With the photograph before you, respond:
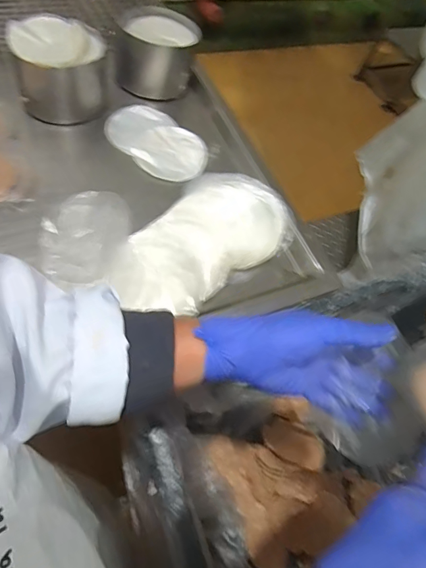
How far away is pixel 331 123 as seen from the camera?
2.175 meters

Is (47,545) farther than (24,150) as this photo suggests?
No

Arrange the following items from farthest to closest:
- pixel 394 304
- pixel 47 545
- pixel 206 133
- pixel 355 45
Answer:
pixel 355 45 > pixel 206 133 > pixel 394 304 > pixel 47 545

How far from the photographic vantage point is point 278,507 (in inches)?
24.53

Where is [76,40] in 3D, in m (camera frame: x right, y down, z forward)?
(-0.218, -0.387, 0.576)

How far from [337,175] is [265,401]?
1641mm

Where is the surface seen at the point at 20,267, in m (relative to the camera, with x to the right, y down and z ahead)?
(-0.140, -0.013, 0.284)

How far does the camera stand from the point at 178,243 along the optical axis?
1.748 feet

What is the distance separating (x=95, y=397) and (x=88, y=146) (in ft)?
1.469

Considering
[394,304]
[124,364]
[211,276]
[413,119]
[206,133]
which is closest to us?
[124,364]

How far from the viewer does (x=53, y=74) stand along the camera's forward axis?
54.4cm

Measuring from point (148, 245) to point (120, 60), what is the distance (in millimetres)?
371

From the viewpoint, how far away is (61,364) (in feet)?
0.970

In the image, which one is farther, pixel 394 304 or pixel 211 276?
pixel 394 304

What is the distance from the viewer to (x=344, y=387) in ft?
1.189

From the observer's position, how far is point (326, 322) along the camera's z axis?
32.9cm

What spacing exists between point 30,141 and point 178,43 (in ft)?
0.966

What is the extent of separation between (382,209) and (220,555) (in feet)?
2.697

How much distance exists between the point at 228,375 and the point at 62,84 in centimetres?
49.7

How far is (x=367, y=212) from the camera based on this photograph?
3.671 feet

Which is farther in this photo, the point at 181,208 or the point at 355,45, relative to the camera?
the point at 355,45

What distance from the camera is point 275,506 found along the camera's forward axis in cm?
62.4

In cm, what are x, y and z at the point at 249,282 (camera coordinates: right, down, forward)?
(5.1, -0.5, 57.2)
